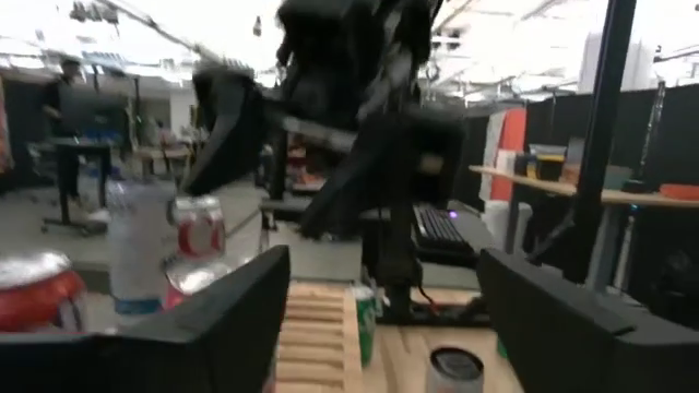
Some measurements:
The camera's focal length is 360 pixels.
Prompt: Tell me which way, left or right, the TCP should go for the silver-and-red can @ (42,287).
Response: left

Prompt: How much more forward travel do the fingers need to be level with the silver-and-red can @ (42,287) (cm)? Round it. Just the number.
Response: 6

